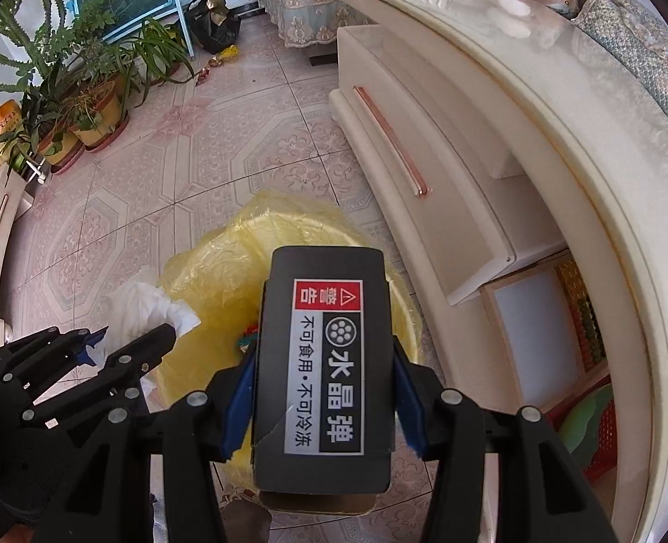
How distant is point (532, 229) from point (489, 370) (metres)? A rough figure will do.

About 0.24 m.

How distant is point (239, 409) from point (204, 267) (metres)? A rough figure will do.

About 0.23 m.

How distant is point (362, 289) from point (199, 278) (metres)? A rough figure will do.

About 0.22 m.

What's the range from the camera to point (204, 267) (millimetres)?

About 273 mm.

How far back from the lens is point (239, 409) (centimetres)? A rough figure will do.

About 8 cm.

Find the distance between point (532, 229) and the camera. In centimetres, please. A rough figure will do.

About 26 cm.

